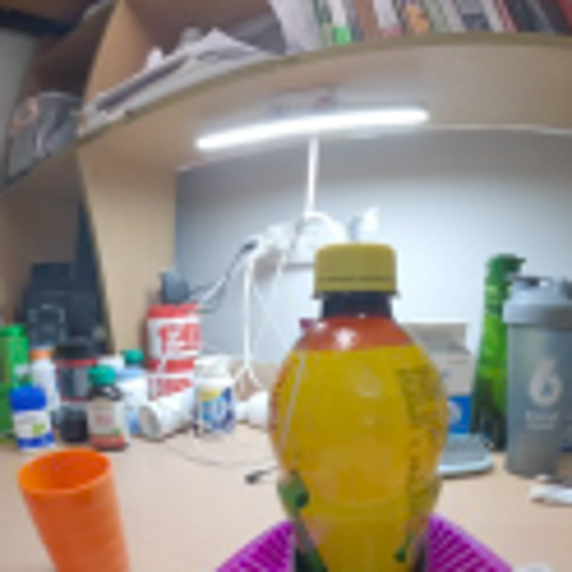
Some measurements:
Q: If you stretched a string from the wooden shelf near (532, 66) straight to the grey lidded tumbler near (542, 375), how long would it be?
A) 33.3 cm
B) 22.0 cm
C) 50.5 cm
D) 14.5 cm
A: A
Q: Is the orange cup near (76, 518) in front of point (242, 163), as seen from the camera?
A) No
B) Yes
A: B
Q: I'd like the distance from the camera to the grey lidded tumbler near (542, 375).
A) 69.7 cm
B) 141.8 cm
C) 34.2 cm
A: C
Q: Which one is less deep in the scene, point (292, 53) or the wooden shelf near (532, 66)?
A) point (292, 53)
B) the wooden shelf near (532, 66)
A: B
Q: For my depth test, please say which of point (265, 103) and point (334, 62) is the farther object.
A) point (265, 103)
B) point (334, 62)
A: A
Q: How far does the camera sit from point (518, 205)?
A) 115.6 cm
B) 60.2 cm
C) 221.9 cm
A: B
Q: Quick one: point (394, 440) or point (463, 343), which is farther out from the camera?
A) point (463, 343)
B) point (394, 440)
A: A
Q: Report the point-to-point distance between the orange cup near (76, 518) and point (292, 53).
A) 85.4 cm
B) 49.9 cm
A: B
